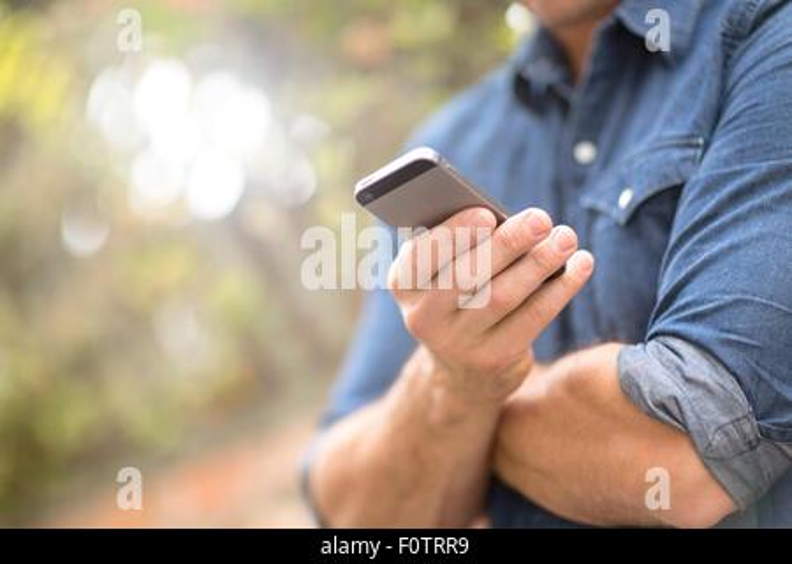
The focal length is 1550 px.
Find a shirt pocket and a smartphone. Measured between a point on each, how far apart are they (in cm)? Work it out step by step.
Shirt pocket: pixel (636, 230), depth ≈ 84.6 cm
Smartphone: pixel (423, 192), depth ≈ 75.4 cm
Offset across the image ≈ 11.9 cm
Depth offset = 84.6 - 75.4 = 9.2 cm
Straight-line distance = √(offset across the image² + depth offset²) = √(11.9² + 9.2²) = 15.0 cm
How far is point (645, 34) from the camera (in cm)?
87.6
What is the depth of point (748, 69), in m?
0.80
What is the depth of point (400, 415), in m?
0.92
